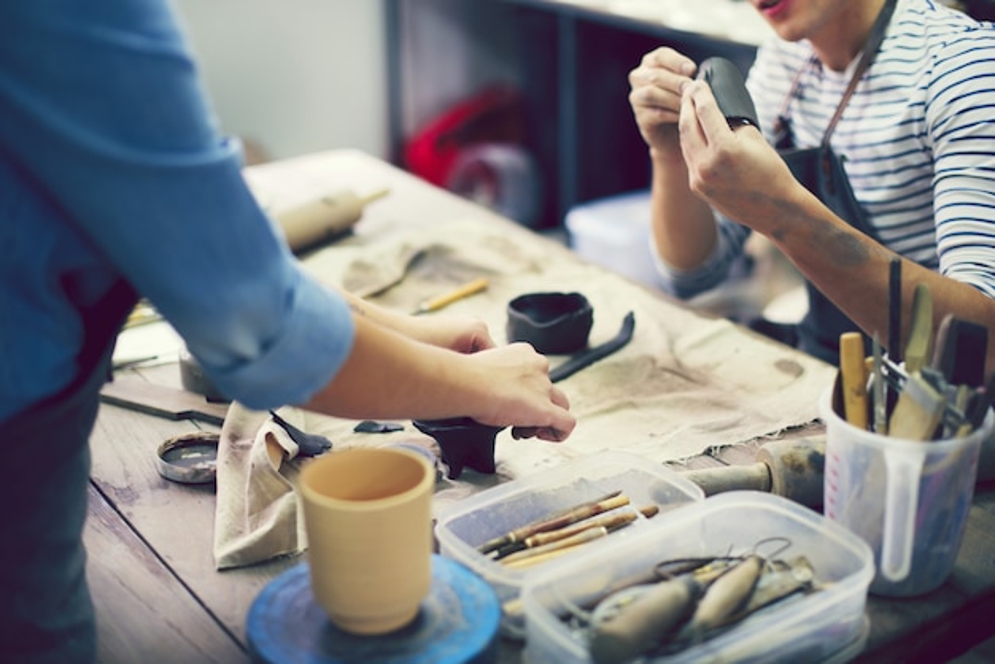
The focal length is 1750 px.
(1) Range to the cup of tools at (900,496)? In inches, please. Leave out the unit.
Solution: 46.2
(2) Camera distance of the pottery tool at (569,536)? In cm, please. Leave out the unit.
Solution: 125.6
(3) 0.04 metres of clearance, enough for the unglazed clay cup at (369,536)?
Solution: No.
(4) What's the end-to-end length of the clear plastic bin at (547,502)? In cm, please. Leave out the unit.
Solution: 18.1
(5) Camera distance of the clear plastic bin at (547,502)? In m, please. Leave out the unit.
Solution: 1.321
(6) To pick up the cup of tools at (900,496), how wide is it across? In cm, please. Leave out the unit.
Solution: 12.4
